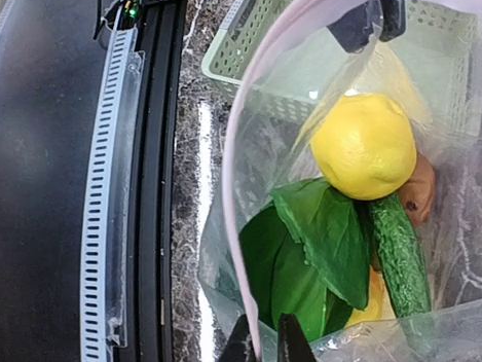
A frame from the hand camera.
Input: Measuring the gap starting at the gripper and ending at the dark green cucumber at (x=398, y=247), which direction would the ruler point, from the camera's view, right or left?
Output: right
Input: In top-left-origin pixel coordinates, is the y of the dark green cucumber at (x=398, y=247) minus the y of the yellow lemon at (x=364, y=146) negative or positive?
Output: positive
